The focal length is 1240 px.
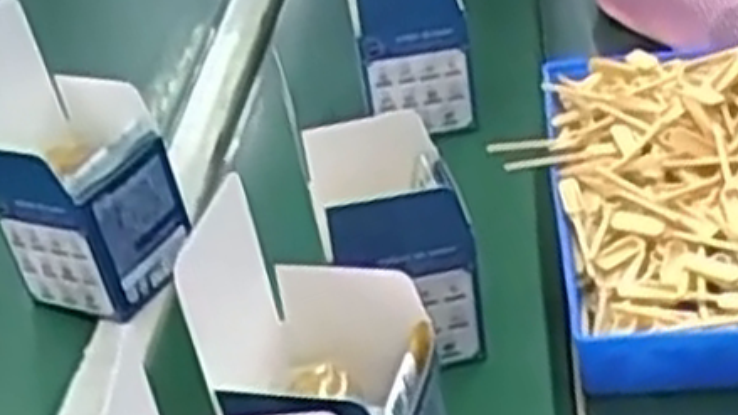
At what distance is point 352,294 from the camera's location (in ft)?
1.953

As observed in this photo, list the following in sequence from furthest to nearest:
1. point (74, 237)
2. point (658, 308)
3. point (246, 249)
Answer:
1. point (74, 237)
2. point (658, 308)
3. point (246, 249)

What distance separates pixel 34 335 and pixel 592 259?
0.625 metres

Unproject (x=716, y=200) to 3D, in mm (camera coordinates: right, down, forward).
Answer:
(207, -4, 725)

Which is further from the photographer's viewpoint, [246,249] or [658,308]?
[658,308]

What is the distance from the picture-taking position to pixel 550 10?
121.0cm

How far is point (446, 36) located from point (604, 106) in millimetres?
140

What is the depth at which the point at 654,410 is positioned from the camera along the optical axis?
0.651 m

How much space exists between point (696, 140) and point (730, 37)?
0.153m

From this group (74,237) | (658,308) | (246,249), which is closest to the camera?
(246,249)

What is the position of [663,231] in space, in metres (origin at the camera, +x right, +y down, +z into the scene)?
(0.174, 0.014, 0.720)

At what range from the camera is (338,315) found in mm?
602

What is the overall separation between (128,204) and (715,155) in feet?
1.185

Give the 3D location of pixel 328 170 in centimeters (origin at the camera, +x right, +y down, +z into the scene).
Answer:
(-2.3, -2.1, 70.6)

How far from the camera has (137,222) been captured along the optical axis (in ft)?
2.556

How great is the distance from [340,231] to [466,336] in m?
0.109

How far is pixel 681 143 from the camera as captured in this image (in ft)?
2.497

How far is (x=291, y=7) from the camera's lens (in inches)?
41.27

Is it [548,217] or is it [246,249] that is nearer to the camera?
[246,249]

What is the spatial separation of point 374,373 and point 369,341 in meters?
0.022

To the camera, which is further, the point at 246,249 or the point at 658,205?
the point at 658,205

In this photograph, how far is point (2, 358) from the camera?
1148 mm

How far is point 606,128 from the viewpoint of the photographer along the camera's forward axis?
79.6 cm
